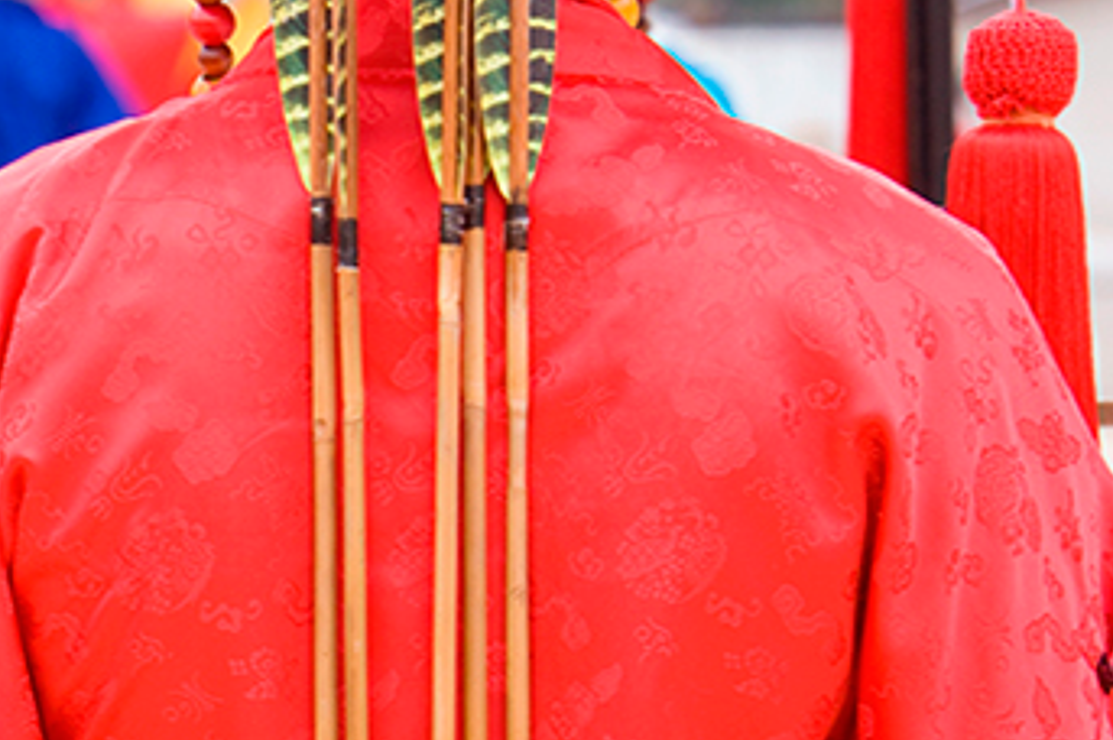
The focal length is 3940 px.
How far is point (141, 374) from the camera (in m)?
1.628
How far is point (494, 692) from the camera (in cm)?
164.6
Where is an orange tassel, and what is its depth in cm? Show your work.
Position in the image: (1030, 180)
Opposite edges: (1001, 17), (1091, 430)
Span in pixels = sqrt((1091 - 1001)**2 + (430 - 17)**2) = 423 px
Actual span ~ 20.9 cm
Distance = focal length * actual span / span in pixels = 3940 * 20.9 / 423 = 194.7 cm
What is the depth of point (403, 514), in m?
1.644
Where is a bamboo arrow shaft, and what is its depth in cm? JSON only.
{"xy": [352, 637], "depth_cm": 162.2}
